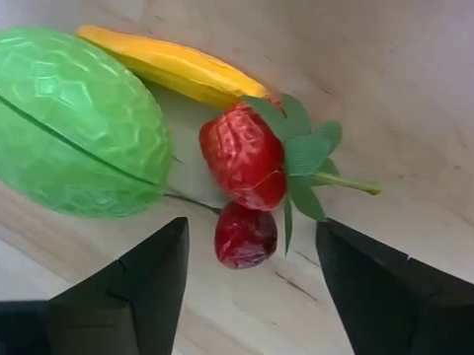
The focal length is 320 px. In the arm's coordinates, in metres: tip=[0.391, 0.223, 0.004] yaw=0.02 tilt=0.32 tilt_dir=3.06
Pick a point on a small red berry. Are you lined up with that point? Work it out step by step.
Small red berry: pixel (245, 237)
Going straight down, the gripper lands at: (261, 231)
Gap right in the picture ≈ -0.003 m
Gap up in the picture ≈ 0.003 m
Picture right, in the arm's axes = (cos(yaw), sin(yaw)) = (cos(0.02), sin(0.02)) = (1.000, 0.020)
Picture up, in the arm's axes = (-sin(yaw), cos(yaw)) = (-0.020, 1.000)
Move = gap right × picture right + gap up × picture up = -0.003 × (1.000, 0.020) + 0.003 × (-0.020, 1.000) = (-0.003, 0.003) m
Target = tip + move = (0.391, 0.223) + (-0.003, 0.003) = (0.388, 0.226) m
Length of the move = √((-0.003)² + 0.003²) = 0.004 m
Lined up (within 0.02 m)? 0.004 < 0.02, so yes
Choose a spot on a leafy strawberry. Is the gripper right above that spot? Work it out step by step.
Leafy strawberry: pixel (247, 157)
Going straight down, the gripper lands at: (261, 231)
Gap right in the picture ≈ 0.000 m
Gap up in the picture ≈ 0.031 m
Picture right, in the arm's axes = (cos(yaw), sin(yaw)) = (cos(0.02), sin(0.02)) = (1.000, 0.020)
Picture up, in the arm's axes = (-sin(yaw), cos(yaw)) = (-0.020, 1.000)
Move = gap right × picture right + gap up × picture up = 0.000 × (1.000, 0.020) + 0.031 × (-0.020, 1.000) = (-0.001, 0.031) m
Target = tip + move = (0.391, 0.223) + (-0.001, 0.031) = (0.390, 0.254) m
Length of the move = √((-0.001)² + 0.031²) = 0.031 m
Lined up (within 0.02 m)? 0.031 ≥ 0.02, so no
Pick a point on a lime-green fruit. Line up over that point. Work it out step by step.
Lime-green fruit: pixel (54, 117)
Going straight down, the gripper lands at: (261, 231)
Gap right in the picture ≈ -0.044 m
Gap up in the picture ≈ 0.041 m
Picture right, in the arm's axes = (cos(yaw), sin(yaw)) = (cos(0.02), sin(0.02)) = (1.000, 0.020)
Picture up, in the arm's axes = (-sin(yaw), cos(yaw)) = (-0.020, 1.000)
Move = gap right × picture right + gap up × picture up = -0.044 × (1.000, 0.020) + 0.041 × (-0.020, 1.000) = (-0.045, 0.040) m
Target = tip + move = (0.391, 0.223) + (-0.045, 0.040) = (0.346, 0.263) m
Length of the move = √((-0.045)² + 0.040²) = 0.060 m
Lined up before moving (within 0.02 m)? 0.060 ≥ 0.02, so no
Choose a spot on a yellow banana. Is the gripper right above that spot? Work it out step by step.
Yellow banana: pixel (179, 64)
Going straight down, the gripper lands at: (261, 231)
Gap right in the picture ≈ -0.027 m
Gap up in the picture ≈ 0.054 m
Picture right, in the arm's axes = (cos(yaw), sin(yaw)) = (cos(0.02), sin(0.02)) = (1.000, 0.020)
Picture up, in the arm's axes = (-sin(yaw), cos(yaw)) = (-0.020, 1.000)
Move = gap right × picture right + gap up × picture up = -0.027 × (1.000, 0.020) + 0.054 × (-0.020, 1.000) = (-0.028, 0.053) m
Target = tip + move = (0.391, 0.223) + (-0.028, 0.053) = (0.363, 0.276) m
Length of the move = √((-0.028)² + 0.053²) = 0.060 m
Lined up (within 0.02 m)? 0.060 ≥ 0.02, so no
